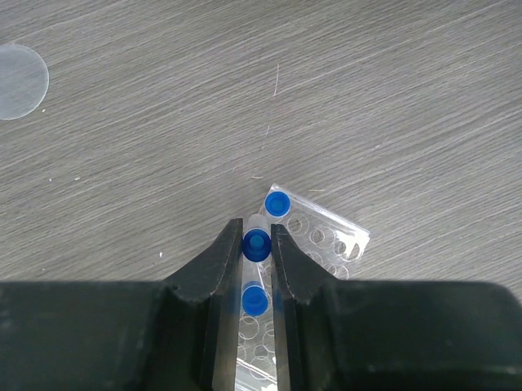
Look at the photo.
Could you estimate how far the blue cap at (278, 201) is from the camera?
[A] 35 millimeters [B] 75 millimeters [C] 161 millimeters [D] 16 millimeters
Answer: C
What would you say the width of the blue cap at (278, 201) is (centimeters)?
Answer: 1.2 centimeters
